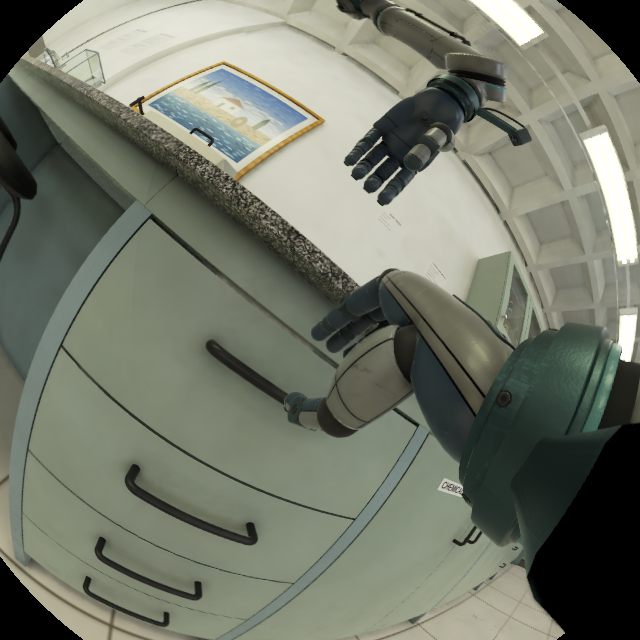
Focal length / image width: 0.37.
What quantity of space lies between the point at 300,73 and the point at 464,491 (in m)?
2.21

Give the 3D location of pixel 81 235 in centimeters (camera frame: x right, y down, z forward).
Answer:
(-97.2, -34.4, 58.5)

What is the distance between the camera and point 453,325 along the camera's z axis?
6.7cm

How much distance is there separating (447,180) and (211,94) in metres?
1.89

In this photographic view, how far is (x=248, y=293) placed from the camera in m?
0.25

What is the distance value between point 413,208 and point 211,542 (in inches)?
68.59

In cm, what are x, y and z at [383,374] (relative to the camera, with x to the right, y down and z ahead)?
(2.2, 1.9, 8.0)

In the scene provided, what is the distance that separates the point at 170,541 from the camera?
17.5cm

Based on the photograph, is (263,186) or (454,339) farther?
(263,186)

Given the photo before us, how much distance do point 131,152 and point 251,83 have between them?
1550 mm

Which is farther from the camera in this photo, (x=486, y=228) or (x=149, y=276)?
(x=486, y=228)

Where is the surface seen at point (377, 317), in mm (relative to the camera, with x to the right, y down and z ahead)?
(41, -2, 168)

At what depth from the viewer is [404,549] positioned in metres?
0.32

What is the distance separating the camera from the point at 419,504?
0.33 m

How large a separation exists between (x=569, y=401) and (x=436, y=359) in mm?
41

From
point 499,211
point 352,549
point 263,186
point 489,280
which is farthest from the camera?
point 499,211

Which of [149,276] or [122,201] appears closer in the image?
[149,276]

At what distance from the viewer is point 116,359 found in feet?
0.61

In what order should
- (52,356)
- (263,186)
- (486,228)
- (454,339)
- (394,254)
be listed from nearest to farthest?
1. (454,339)
2. (52,356)
3. (263,186)
4. (394,254)
5. (486,228)

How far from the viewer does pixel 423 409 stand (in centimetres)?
6.5

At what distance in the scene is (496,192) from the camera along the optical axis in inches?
70.25

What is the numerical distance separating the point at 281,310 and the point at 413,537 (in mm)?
534

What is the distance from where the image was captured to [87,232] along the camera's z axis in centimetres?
59.7
